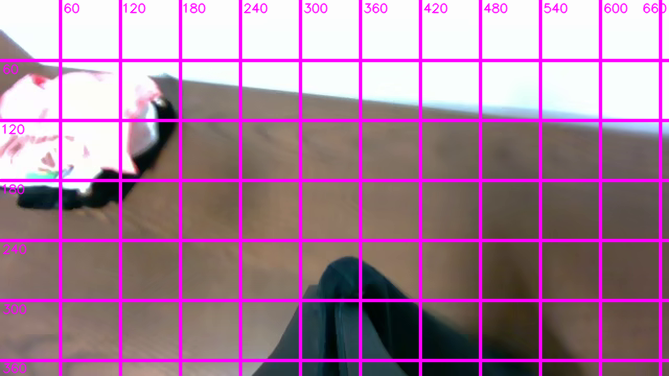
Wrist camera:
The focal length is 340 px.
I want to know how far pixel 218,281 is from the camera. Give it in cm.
~52.2 cm
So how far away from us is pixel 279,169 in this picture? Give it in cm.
~60.2 cm
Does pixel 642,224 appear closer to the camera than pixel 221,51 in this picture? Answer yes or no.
Yes
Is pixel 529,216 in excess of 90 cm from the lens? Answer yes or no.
No
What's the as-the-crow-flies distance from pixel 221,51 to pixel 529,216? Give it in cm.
~60.7 cm
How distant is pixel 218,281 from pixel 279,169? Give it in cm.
~21.0 cm
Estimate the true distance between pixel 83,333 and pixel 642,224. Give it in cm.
~82.5 cm
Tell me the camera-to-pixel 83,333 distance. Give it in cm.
~52.0 cm
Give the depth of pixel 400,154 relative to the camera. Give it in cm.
~57.2 cm
